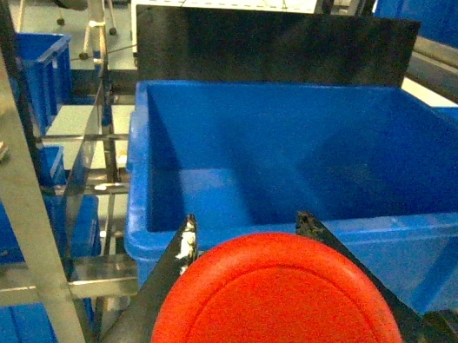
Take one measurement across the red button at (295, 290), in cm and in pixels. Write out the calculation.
Physical size ≈ 3.7 cm
Endpoints: (170, 290), (378, 290)
Apparent size = 378 - 170 = 208 px
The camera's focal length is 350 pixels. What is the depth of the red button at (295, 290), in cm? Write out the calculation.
Distance from the camera = focal length * physical size / apparent size = 350 * 3.7 / 208 = 6.2 cm
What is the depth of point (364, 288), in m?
0.060
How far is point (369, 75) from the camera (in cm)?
63.1
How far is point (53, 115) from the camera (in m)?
0.829
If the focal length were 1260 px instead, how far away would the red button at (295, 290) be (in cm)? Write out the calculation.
Distance from the camera = focal length * physical size / apparent size = 1260 * 3.7 / 208 = 22.4 cm
